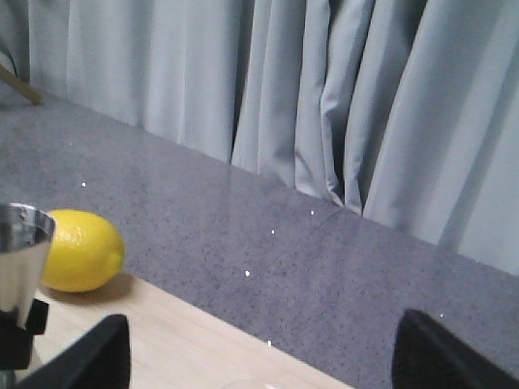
Prompt: Suppose a cable pulls the jigger and the lemon toward the lens at the same speed. Does the lemon arrive first?
Response: no

Prompt: Dragging both straight at the camera, does the jigger reach it after the lemon?
Response: no

Prompt: Sweeping sideways from the photo's centre, which direction gets you to the edge without ever passing the jigger, left or right?
Response: right

Prompt: A gripper heading camera-right to come level with the lemon halts here. Which error is this, stopped short or overshot?
Response: overshot

